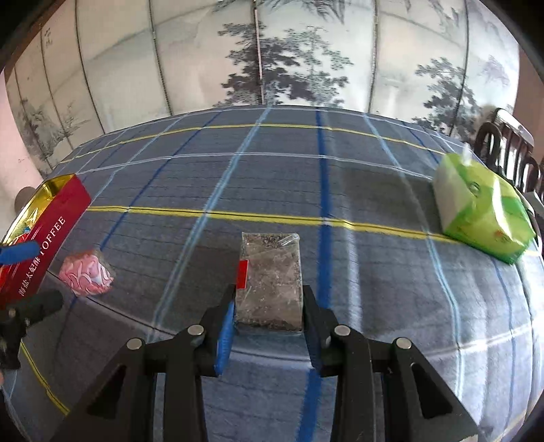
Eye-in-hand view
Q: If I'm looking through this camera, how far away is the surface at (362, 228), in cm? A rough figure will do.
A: 16 centimeters
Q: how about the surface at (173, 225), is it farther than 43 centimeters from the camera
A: no
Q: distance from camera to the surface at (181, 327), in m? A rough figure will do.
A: 0.12 meters
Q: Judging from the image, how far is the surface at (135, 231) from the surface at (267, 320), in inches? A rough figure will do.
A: 6 inches
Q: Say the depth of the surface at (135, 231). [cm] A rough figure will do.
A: 18 centimeters
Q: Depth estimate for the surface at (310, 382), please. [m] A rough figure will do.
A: 0.09 meters
